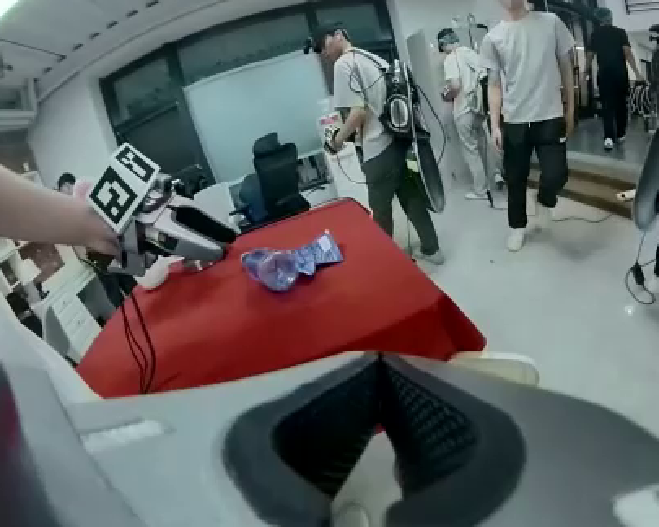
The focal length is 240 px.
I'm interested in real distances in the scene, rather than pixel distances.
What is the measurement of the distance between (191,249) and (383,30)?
354.0 centimetres

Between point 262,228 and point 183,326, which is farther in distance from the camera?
point 262,228

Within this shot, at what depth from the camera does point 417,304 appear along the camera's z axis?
315 millimetres

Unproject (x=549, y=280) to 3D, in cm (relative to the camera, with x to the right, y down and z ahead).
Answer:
(122.7, 13.1, 106.8)

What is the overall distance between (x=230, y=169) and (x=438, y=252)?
257.0 centimetres

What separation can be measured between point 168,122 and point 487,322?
3625 mm

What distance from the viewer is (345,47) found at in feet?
3.573

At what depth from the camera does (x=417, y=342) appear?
325 mm

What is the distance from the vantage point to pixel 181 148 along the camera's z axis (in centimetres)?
265.2

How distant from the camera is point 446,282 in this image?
1.421 m

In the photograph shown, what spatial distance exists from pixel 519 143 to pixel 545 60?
1.621ft

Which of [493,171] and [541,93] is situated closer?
[541,93]

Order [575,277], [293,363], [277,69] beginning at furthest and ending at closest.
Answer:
[277,69] → [575,277] → [293,363]

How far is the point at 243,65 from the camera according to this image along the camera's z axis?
7.694 feet

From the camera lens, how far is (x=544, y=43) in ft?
2.176

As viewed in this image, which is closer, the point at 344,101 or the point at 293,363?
the point at 293,363

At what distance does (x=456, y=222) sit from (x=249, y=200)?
1.944m

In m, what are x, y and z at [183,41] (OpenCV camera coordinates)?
(-1.838, -2.439, 2.085)

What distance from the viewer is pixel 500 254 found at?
1406 mm

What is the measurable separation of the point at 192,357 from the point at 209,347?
0.103 feet

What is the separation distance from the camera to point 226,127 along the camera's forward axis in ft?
8.662

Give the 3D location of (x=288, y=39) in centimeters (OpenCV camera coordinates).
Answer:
(-60.2, -255.8, 225.8)

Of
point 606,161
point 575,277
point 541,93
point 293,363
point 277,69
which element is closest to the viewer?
point 293,363
